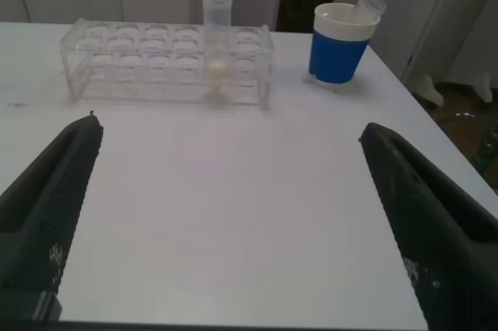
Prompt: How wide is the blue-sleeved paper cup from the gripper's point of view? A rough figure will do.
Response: I'd put it at 7 cm.

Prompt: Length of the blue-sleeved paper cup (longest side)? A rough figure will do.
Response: Somewhere around 11 cm.

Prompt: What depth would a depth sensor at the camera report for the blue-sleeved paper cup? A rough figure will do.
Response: It's about 40 cm away.

